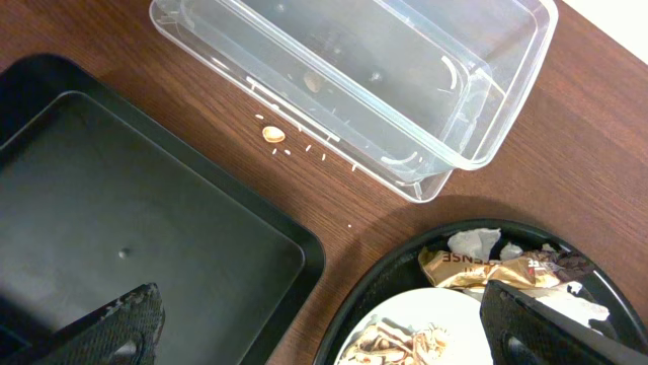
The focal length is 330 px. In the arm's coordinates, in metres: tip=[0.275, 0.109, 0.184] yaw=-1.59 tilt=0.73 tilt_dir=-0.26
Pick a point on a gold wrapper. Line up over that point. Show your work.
Gold wrapper: at (458, 272)
Where the gripper would land: (275, 276)
Offset right in the image: about 0.147 m
Offset up in the image: about 0.006 m
Image right, in the arm's axes = (cos(yaw), sin(yaw)) = (cos(-1.59), sin(-1.59)) = (-0.019, -1.000)
Image up, in the arm's axes = (-sin(yaw), cos(yaw)) = (1.000, -0.019)
Move = offset right * image right + offset up * image up = 0.147 * (-0.019, -1.000) + 0.006 * (1.000, -0.019) = (0.003, -0.147) m
Target = tip + move = (0.275, 0.109) + (0.003, -0.147) = (0.278, -0.038) m
Distance to move = sqrt(0.003^2 + (-0.147)^2) = 0.147 m
Lined up before the move (within 0.02 m)? 0.147 >= 0.02, so no
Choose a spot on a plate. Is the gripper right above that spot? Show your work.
Plate: at (441, 307)
Where the gripper would land: (275, 276)
Offset right in the image: about 0.143 m
Offset up in the image: about -0.024 m
Image right, in the arm's axes = (cos(yaw), sin(yaw)) = (cos(-1.59), sin(-1.59)) = (-0.019, -1.000)
Image up, in the arm's axes = (-sin(yaw), cos(yaw)) = (1.000, -0.019)
Move = offset right * image right + offset up * image up = 0.143 * (-0.019, -1.000) + (-0.024) * (1.000, -0.019) = (-0.027, -0.143) m
Target = tip + move = (0.275, 0.109) + (-0.027, -0.143) = (0.248, -0.034) m
Distance to move = sqrt((-0.027)^2 + (-0.143)^2) = 0.146 m
Lined up (within 0.02 m)? 0.146 >= 0.02, so no
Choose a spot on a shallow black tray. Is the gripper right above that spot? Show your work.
Shallow black tray: at (395, 277)
Where the gripper would land: (275, 276)
Offset right in the image: about 0.108 m
Offset up in the image: about 0.001 m
Image right, in the arm's axes = (cos(yaw), sin(yaw)) = (cos(-1.59), sin(-1.59)) = (-0.019, -1.000)
Image up, in the arm's axes = (-sin(yaw), cos(yaw)) = (1.000, -0.019)
Move = offset right * image right + offset up * image up = 0.108 * (-0.019, -1.000) + 0.001 * (1.000, -0.019) = (-0.001, -0.108) m
Target = tip + move = (0.275, 0.109) + (-0.001, -0.108) = (0.274, 0.001) m
Distance to move = sqrt((-0.001)^2 + (-0.108)^2) = 0.108 m
Lined up (within 0.02 m)? 0.108 >= 0.02, so no
